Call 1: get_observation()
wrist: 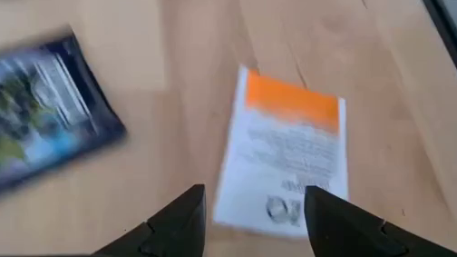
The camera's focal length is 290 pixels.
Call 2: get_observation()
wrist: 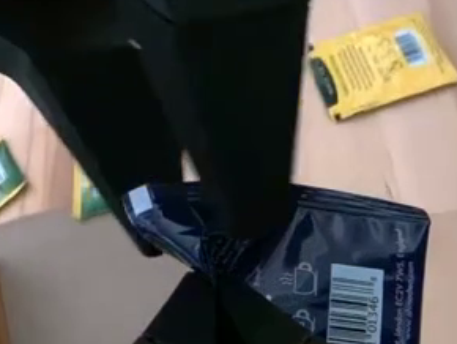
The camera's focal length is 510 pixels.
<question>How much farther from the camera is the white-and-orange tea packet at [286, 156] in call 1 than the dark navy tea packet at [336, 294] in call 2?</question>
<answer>3.9 cm</answer>
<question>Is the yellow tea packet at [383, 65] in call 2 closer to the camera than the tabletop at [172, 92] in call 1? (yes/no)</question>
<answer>No</answer>
